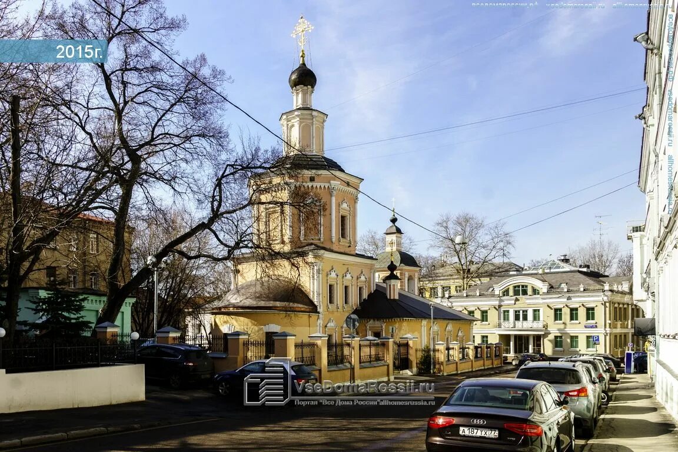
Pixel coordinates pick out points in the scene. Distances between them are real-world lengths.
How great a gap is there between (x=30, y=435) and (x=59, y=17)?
13749 millimetres

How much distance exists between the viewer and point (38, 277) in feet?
126

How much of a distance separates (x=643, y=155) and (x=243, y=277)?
2385 centimetres

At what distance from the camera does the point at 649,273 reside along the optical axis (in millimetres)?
31422

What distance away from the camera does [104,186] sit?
20.0m

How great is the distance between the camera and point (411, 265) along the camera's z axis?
61.2m

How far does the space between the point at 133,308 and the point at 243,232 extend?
87.5ft

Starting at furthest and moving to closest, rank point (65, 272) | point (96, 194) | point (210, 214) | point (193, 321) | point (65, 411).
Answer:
point (193, 321)
point (65, 272)
point (210, 214)
point (96, 194)
point (65, 411)

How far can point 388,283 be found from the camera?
43500mm

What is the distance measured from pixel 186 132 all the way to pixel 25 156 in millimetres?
6667

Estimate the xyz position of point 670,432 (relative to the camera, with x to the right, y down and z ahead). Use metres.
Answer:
(7.12, 4.44, 13.77)

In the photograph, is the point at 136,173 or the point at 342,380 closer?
the point at 136,173

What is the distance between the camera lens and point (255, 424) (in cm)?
1527

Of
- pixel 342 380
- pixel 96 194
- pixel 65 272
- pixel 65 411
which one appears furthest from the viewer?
pixel 65 272

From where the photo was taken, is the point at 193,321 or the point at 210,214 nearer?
the point at 210,214

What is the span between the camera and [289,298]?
108 ft

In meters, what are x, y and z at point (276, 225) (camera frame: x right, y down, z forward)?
(-2.61, -0.04, 26.67)

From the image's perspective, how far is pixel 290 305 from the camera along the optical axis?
33.2 m

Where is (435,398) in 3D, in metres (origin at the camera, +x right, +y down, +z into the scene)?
(3.44, 6.14, 22.80)

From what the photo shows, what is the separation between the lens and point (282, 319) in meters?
33.3

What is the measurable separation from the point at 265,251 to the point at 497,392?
48.9 feet

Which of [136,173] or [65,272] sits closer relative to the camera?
[136,173]

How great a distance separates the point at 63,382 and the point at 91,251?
830 centimetres
